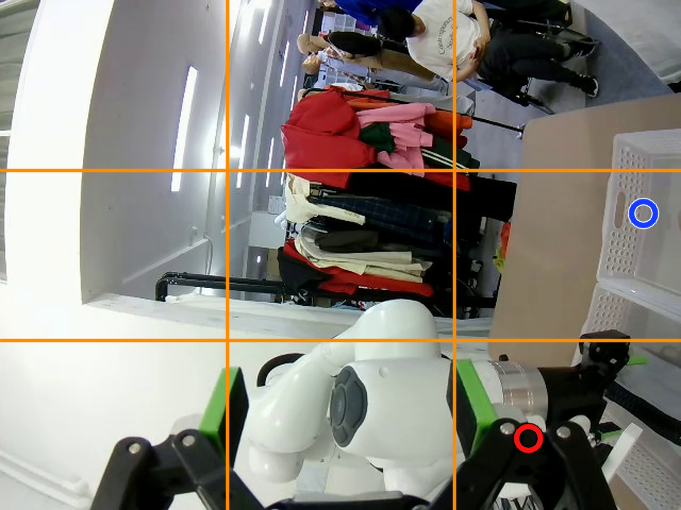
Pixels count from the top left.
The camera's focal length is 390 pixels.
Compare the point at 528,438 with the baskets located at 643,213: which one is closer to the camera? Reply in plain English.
For the point at 528,438 versus the baskets located at 643,213, closer to the camera is the point at 528,438.

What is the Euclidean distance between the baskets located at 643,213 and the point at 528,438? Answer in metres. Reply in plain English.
The distance from the baskets located at 643,213 to the point at 528,438 is 0.5 meters.

